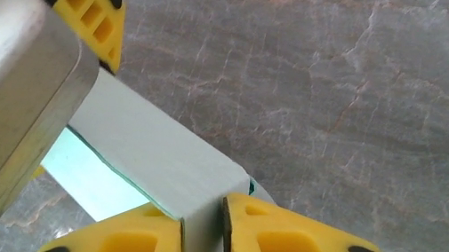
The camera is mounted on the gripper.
> L/R offset to the box at <155, 148> from the tips?
Left: 15 mm.
> To have my jaws aim straight at the box at <155, 148>, which way in my camera view: up or down?
Up.
> In the direction the gripper is pointing, how far off is the box at <155, 148>?
8 mm.
